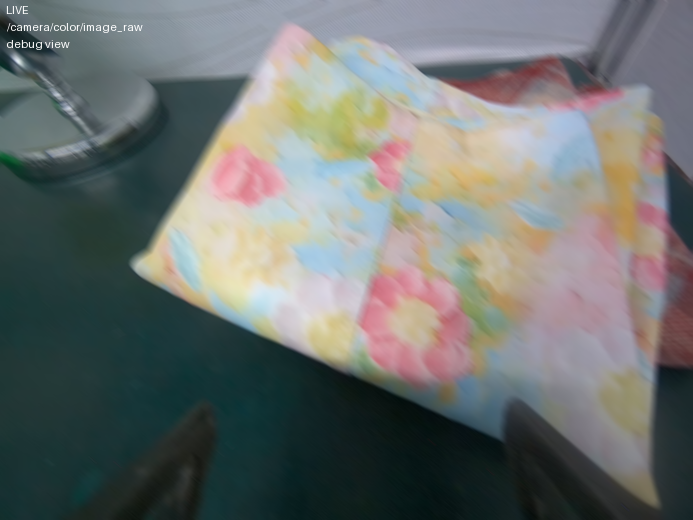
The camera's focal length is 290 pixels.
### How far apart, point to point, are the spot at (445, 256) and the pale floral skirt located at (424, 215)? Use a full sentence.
Going straight from the spot at (445, 256) to the pale floral skirt located at (424, 215) covers 2.7 cm.

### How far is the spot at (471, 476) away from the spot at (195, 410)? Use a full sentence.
From the spot at (471, 476) to the spot at (195, 410) it is 12.4 cm.

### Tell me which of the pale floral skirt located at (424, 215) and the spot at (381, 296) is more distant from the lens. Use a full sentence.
In terms of distance to the camera, between the pale floral skirt located at (424, 215) and the spot at (381, 296) the larger belongs to the pale floral skirt located at (424, 215).

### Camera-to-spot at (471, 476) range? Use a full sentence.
From the lens, the spot at (471, 476) is about 13.5 cm away.

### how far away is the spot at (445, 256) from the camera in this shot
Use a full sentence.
The distance from the camera to the spot at (445, 256) comes out to 15.0 cm.

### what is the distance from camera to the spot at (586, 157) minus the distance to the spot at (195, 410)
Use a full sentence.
From the camera, the spot at (586, 157) is more distant than the spot at (195, 410) by 7.8 cm.

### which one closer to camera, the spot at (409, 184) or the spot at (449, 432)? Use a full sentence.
Of the spot at (409, 184) and the spot at (449, 432), the camera is closer to the spot at (449, 432).

